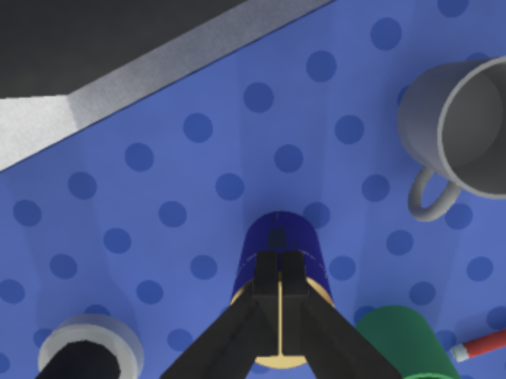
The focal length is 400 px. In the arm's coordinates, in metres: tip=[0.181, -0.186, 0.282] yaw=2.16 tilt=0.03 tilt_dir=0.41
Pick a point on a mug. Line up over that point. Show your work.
Mug: pixel (423, 359)
Where the gripper would land: (280, 172)
Error right in the picture ≈ 0.106 m
Error up in the picture ≈ -0.128 m
Picture right, in the arm's axes = (cos(yaw), sin(yaw)) = (cos(2.16), sin(2.16)) = (-0.556, 0.831)
Picture up, in the arm's axes = (-sin(yaw), cos(yaw)) = (-0.831, -0.556)
Move = error right · picture right + error up · picture up = 0.106 · (-0.556, 0.831) + (-0.128) · (-0.831, -0.556) = (0.047, 0.159) m
New position = tip + move = (0.181, -0.186) + (0.047, 0.159) = (0.228, -0.027) m
Distance to move = √(0.047² + 0.159²) = 0.166 m
Lined up before moving (within 0.02 m)? 0.166 ≥ 0.02, so no
